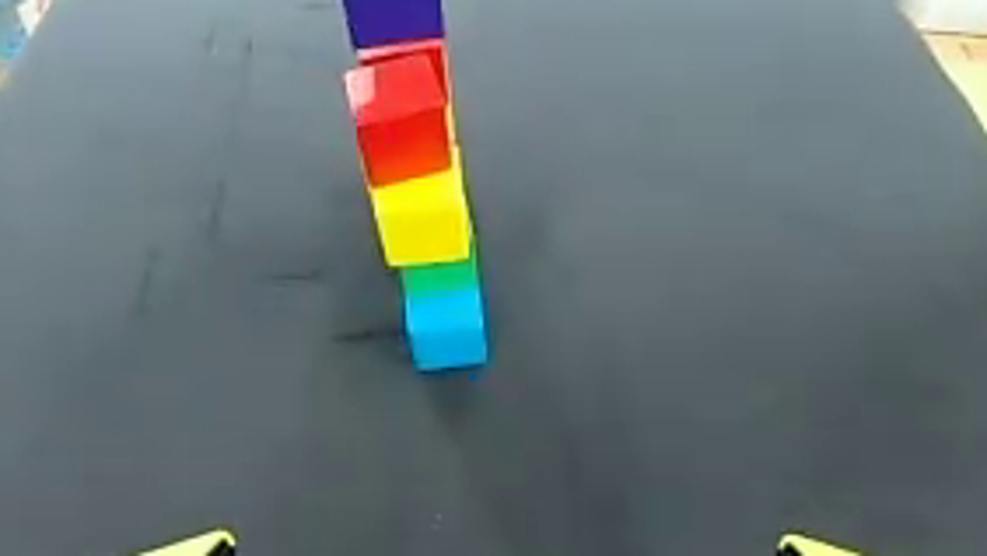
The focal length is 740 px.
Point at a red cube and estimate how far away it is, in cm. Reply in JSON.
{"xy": [393, 96], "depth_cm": 23.3}
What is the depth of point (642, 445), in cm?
28.8
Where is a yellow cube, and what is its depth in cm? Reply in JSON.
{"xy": [418, 211], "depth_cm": 24.7}
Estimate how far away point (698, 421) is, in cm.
29.4
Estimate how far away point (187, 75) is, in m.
0.44
